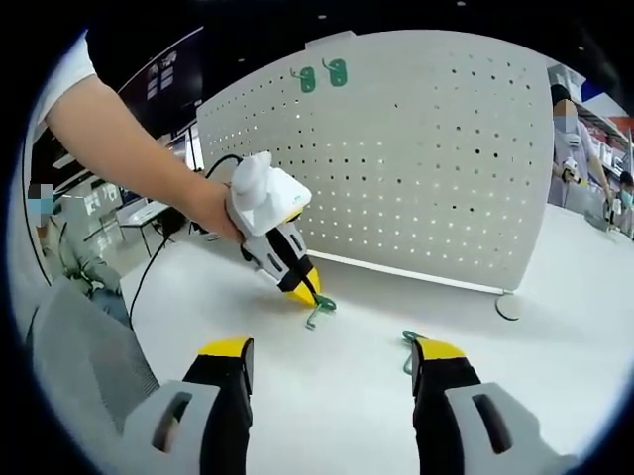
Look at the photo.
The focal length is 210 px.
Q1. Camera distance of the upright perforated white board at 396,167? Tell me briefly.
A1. The camera sees the upright perforated white board at 396,167 at a depth of 25.6cm.

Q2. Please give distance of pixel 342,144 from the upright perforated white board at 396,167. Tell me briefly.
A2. The real-world distance between pixel 342,144 and the upright perforated white board at 396,167 is approximately 8.4cm.

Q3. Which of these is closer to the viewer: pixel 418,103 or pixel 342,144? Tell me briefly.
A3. Between pixel 418,103 and pixel 342,144, the one more in the foreground is pixel 418,103.

